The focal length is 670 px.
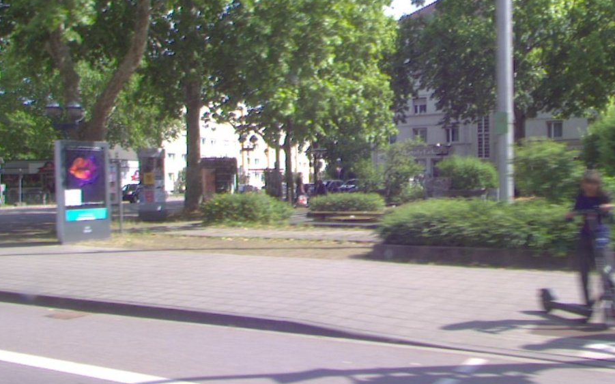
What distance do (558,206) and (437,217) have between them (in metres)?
2.23

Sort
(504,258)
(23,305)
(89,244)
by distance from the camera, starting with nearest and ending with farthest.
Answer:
1. (23,305)
2. (504,258)
3. (89,244)

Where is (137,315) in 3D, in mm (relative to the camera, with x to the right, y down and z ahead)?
(-2121, 1496, 8695)

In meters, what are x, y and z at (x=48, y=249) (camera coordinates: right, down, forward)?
(-5.69, 1.24, 15.47)

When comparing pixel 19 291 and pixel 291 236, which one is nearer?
pixel 19 291

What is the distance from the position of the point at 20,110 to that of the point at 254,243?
170 feet

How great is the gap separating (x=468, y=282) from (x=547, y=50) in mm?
37272

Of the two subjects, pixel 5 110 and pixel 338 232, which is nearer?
pixel 338 232

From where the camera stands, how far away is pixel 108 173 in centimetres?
1737

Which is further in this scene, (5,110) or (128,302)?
(5,110)

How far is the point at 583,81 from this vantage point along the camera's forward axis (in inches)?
1485

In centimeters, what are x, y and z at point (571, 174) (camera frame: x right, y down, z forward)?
(469, -30, 1150)

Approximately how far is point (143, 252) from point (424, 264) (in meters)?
6.10

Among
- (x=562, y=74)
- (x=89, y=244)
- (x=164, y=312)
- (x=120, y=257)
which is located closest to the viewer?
(x=164, y=312)

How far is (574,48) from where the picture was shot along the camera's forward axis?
39051 millimetres

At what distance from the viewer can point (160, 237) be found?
18.8 metres

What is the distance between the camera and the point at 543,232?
10510 millimetres

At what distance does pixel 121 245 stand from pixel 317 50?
8296mm

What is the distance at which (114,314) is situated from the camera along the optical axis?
8.91 meters

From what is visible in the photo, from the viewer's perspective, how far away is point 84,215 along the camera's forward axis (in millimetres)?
16817

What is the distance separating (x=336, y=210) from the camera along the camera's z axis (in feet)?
87.1

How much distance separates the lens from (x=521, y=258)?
1069 cm

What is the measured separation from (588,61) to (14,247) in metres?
34.7
